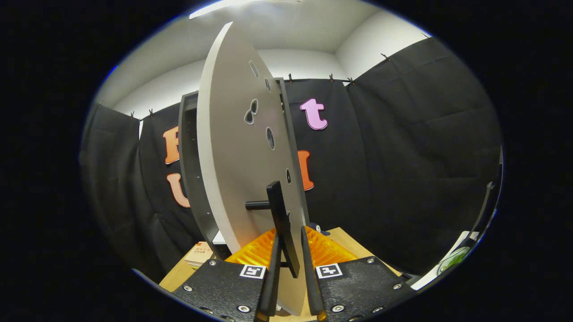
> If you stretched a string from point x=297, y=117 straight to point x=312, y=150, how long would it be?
197 millimeters
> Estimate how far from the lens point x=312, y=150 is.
693 millimeters
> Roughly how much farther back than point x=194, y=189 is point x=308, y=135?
407 millimeters
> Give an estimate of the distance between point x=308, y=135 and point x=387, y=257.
1006 millimeters
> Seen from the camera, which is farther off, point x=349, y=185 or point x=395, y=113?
point x=349, y=185
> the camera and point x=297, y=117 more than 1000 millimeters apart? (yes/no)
no
